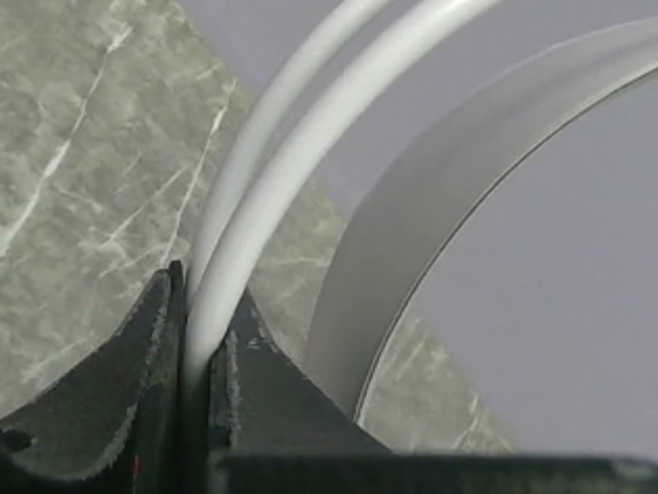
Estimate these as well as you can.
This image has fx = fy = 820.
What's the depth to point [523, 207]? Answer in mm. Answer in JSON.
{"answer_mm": 656}

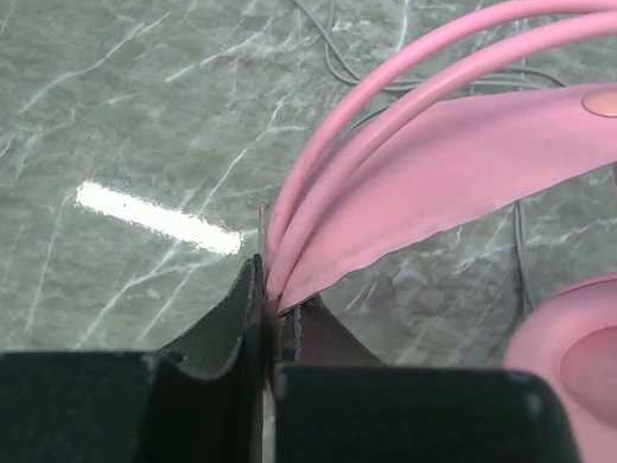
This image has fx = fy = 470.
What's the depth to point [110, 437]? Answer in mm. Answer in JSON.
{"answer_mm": 31}

